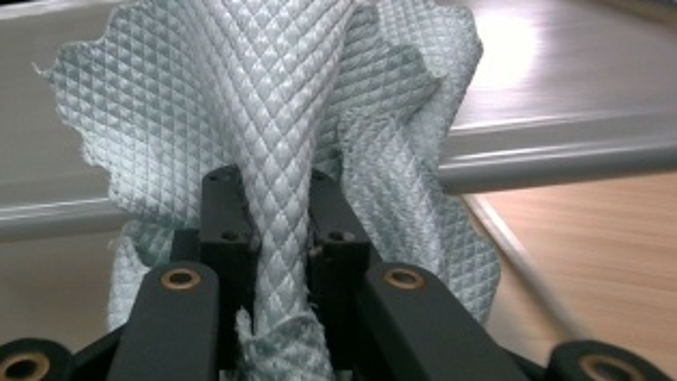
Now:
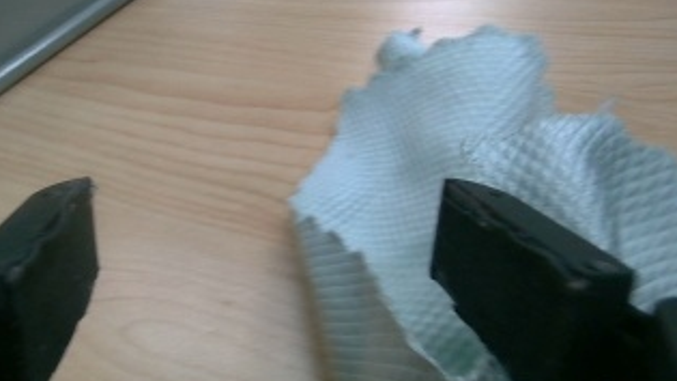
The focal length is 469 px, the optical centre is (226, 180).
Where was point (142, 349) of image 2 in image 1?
out of view
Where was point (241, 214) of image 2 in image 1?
out of view
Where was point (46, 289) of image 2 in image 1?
on the gripper
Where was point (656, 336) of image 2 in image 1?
on the gripper
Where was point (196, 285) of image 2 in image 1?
out of view
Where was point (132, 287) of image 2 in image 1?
out of view
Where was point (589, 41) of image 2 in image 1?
out of view
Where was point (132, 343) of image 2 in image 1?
out of view
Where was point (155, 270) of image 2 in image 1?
out of view
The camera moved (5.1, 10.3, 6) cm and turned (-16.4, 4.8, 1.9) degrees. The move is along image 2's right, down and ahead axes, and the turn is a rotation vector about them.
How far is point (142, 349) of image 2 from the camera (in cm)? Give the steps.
Same point in image 1: out of view, so can't triangulate
Depth ≈ 14.8 cm
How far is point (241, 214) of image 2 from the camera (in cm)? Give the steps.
Same point in image 1: out of view, so can't triangulate
Depth ≈ 17.8 cm
